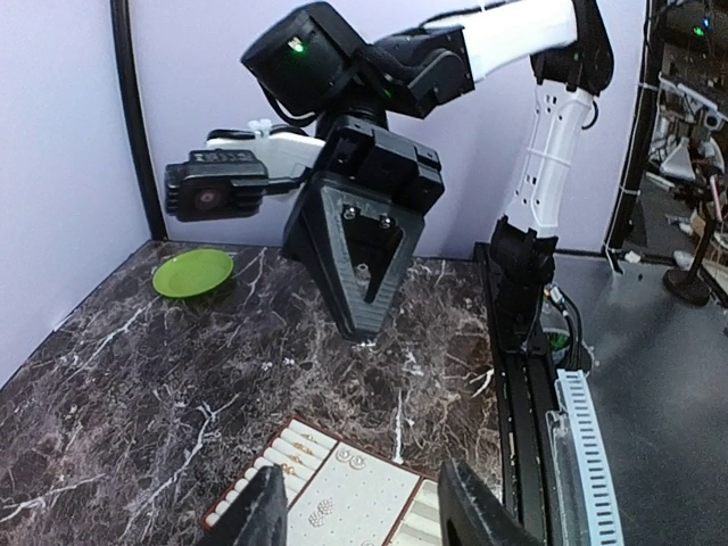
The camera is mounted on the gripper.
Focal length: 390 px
[INFO] the spot at pixel (393, 366) depth estimate: 487 millimeters.
[INFO] the spot at pixel (142, 105) depth estimate: 717 millimeters.
[INFO] the spot at pixel (193, 448) depth estimate: 380 millimeters.
